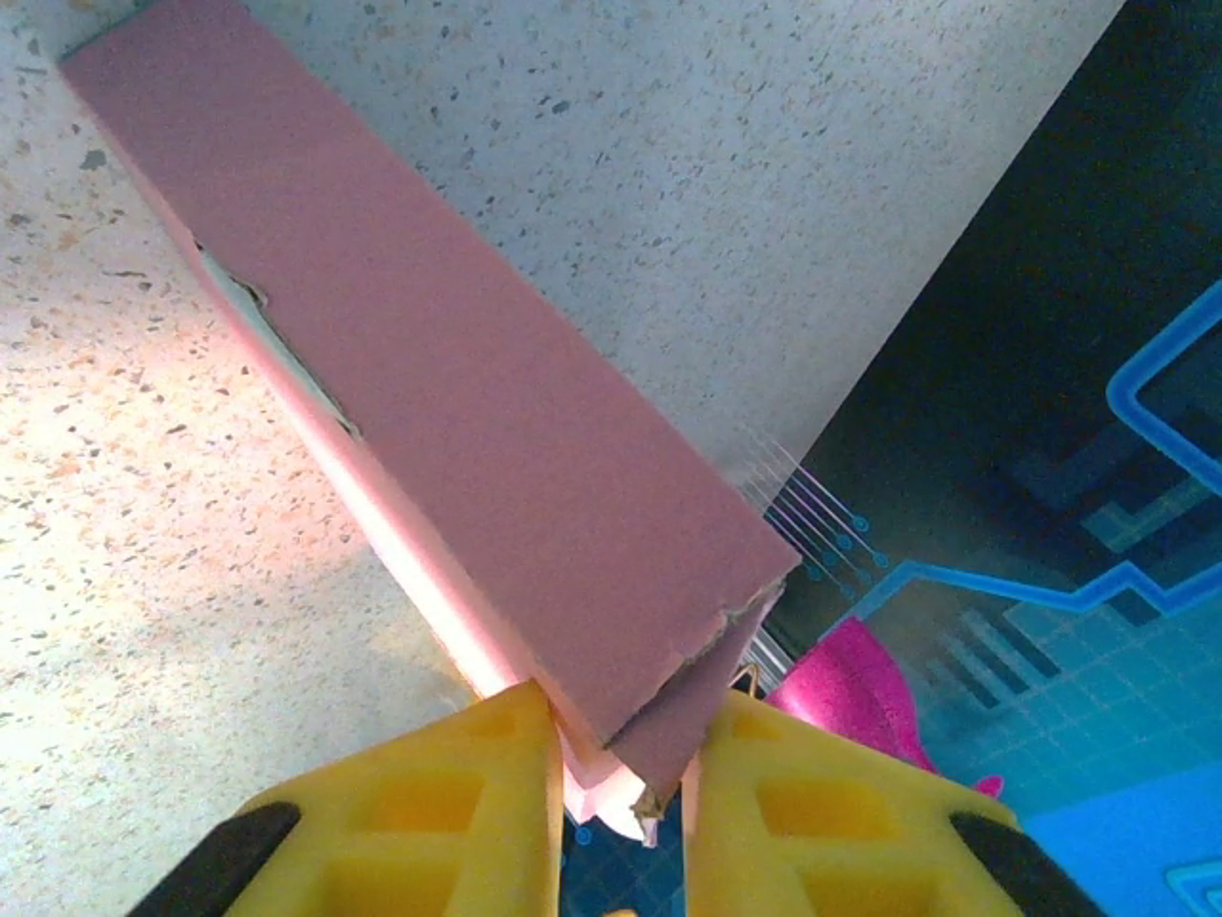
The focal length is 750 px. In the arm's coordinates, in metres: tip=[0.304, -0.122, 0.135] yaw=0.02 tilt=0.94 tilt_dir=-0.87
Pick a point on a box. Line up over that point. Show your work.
Box: pixel (440, 383)
Where the gripper would land: (165, 160)
Offset right in the picture ≈ 0.008 m
Offset up in the picture ≈ 0.021 m, ignoring height (the point only appears below the landing spot because of the viewpoint)
Picture right, in the arm's axes = (cos(yaw), sin(yaw)) = (cos(0.02), sin(0.02)) = (1.000, 0.020)
Picture up, in the arm's axes = (-sin(yaw), cos(yaw)) = (-0.020, 1.000)
Move = offset right * picture right + offset up * picture up = 0.008 * (1.000, 0.020) + 0.021 * (-0.020, 1.000) = (0.008, 0.021) m
New position = tip + move = (0.304, -0.122) + (0.008, 0.021) = (0.312, -0.101) m
Distance to move = sqrt(0.008^2 + 0.021^2) = 0.022 m
Lined up to begin with (within 0.02 m)? 0.022 >= 0.02, so no
